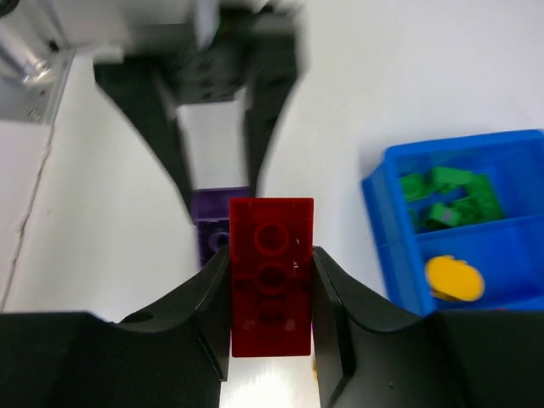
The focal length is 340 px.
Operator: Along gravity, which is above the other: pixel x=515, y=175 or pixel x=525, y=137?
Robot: Pixel x=525, y=137
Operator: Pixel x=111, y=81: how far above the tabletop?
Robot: Roughly 26.3 centimetres
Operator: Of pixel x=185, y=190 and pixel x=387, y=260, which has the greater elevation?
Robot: Pixel x=185, y=190
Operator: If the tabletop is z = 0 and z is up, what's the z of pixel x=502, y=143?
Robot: Roughly 8.0 centimetres
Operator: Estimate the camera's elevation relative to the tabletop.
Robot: Roughly 37.9 centimetres
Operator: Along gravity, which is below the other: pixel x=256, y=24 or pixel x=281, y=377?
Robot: Pixel x=281, y=377
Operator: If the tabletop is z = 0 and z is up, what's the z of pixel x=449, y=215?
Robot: Roughly 3.7 centimetres
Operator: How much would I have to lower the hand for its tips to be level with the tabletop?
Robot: Roughly 23.0 centimetres
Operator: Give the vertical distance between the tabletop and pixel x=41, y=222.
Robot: Roughly 0.0 centimetres
